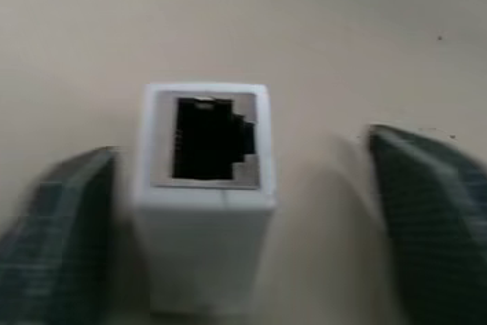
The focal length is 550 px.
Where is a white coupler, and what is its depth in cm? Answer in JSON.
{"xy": [207, 185], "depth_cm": 7.3}
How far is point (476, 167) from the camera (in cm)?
8.0
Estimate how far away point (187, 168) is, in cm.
8.5
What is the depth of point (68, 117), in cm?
11.7
